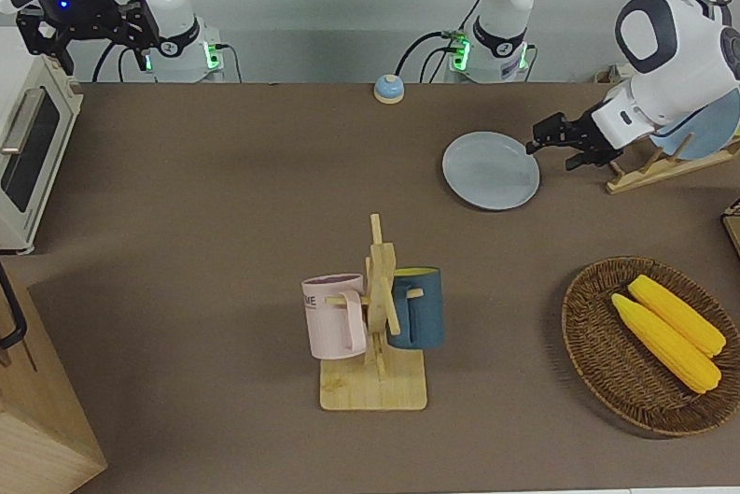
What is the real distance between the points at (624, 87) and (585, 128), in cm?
9.0
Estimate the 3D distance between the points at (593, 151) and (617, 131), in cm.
14.0
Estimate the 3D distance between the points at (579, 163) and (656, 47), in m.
0.278
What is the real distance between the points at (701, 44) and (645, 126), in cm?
13.5
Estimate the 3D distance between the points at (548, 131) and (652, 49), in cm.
20.1
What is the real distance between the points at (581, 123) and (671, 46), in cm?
18.2
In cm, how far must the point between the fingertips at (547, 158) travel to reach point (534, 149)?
5.3
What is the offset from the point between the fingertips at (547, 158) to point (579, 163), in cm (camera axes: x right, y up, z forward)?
5.3, -1.1, -1.5
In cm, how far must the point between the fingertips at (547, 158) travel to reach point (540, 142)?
7.1
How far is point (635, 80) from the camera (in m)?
0.830
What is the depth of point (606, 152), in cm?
98.0
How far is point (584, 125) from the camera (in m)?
0.911
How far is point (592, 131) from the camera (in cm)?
89.9
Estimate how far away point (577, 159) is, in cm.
102.0
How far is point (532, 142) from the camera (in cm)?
98.8
